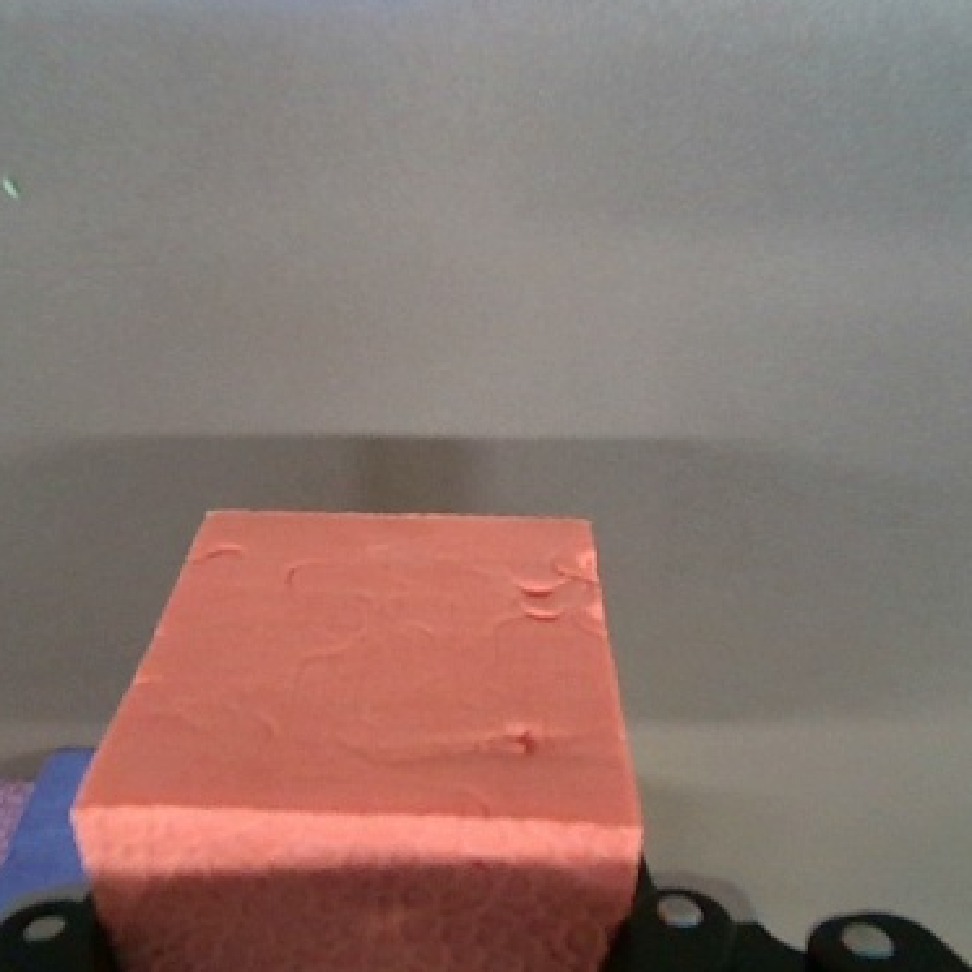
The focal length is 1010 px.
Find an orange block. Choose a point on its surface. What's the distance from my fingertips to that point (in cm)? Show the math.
Where the fingertips would meet: pixel (390, 811), depth ≈ 16.4 cm
Orange block: pixel (360, 819), depth ≈ 9.9 cm
Forward = object depth - fingertip depth = 9.9 - 16.4 = -6.5 cm
Right of the fingertips ≈ 0.1 cm
Down from the fingertips ≈ -2.3 cm
Total distance = √(forward² + right² + down²) = √((-6.5)² + 0.1² + (-2.3)²) = 6.9 cm
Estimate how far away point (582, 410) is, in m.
0.20
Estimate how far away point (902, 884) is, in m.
0.26
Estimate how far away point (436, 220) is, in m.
0.18
